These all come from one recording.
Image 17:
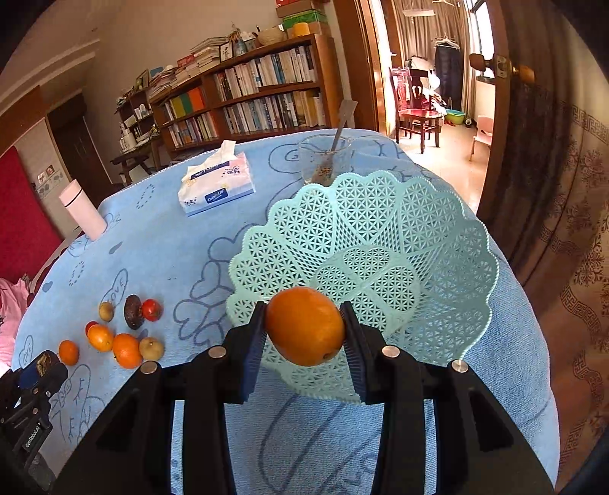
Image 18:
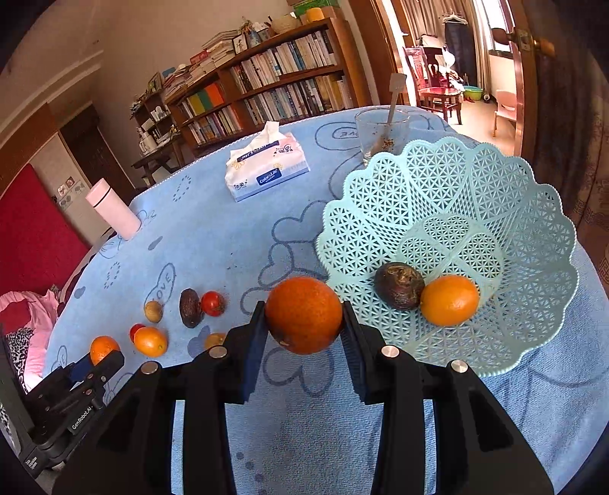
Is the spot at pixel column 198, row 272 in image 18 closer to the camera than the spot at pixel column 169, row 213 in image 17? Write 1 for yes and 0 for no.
1
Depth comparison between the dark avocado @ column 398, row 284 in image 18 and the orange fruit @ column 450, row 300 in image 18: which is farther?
dark avocado
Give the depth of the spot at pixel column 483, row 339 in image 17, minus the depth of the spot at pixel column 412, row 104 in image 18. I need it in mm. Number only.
-1820
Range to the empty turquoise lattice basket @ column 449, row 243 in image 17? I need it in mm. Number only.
176
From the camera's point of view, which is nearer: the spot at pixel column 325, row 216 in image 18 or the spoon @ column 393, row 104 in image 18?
spot at pixel column 325, row 216 in image 18
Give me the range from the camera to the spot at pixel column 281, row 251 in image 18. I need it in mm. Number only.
254
